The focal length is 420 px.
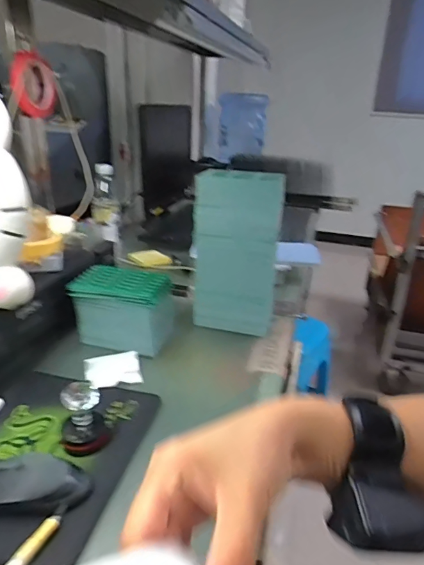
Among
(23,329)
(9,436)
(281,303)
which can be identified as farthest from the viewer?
(281,303)

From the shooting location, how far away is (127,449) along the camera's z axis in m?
0.49

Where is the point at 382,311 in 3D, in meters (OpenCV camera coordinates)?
(0.627, 0.108, 1.547)

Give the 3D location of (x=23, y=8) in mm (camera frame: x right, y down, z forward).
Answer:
(-353, -512, 784)

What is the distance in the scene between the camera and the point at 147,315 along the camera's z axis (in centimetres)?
63.9

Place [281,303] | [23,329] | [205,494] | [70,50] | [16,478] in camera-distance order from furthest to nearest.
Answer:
[70,50]
[281,303]
[23,329]
[16,478]
[205,494]

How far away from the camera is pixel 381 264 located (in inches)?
73.32

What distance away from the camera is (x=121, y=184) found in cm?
190.7

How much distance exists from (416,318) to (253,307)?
3.745ft

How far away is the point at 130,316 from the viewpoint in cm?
64.4

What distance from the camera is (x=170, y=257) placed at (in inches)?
41.53

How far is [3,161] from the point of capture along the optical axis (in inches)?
18.99

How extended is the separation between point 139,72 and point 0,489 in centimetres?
167.1

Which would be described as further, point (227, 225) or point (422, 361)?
point (422, 361)

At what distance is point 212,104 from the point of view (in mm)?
1960

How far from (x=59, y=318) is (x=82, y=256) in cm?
11.3

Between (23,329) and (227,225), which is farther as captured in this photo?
(227,225)

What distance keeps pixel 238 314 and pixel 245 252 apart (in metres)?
0.12

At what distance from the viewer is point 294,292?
3.060 feet

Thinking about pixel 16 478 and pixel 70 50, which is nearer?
pixel 16 478

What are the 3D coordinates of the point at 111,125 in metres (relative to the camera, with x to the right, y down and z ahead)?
(-0.444, -0.689, 1.845)

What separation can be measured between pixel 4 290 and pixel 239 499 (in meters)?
0.41

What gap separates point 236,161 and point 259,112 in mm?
484
